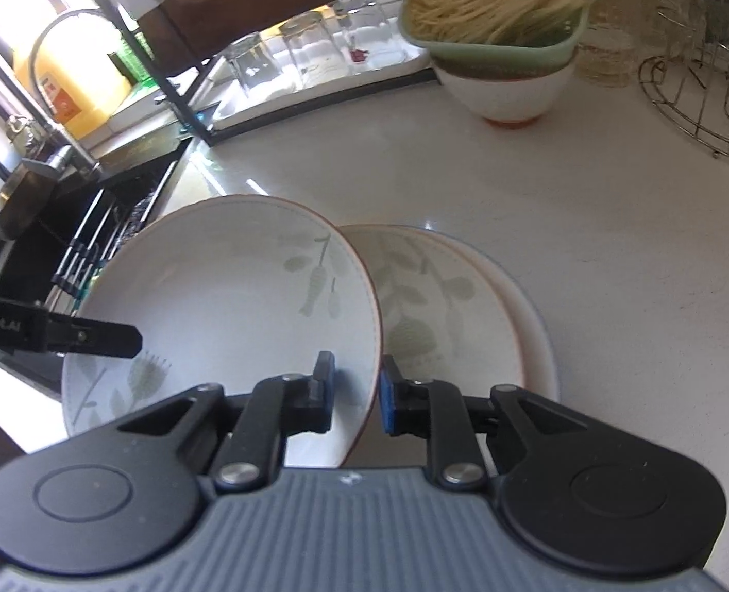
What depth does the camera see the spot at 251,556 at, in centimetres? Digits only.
3.9

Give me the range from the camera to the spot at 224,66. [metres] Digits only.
0.480

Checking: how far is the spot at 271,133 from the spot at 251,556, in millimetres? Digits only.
415

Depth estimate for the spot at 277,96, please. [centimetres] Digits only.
40.2

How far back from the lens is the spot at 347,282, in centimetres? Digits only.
16.4

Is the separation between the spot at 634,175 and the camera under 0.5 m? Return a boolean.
true

